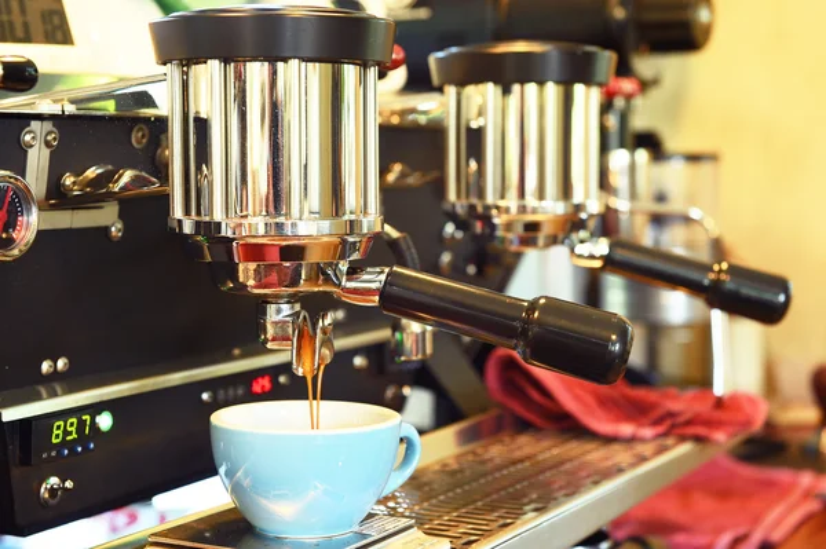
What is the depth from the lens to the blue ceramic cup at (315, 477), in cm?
86.8
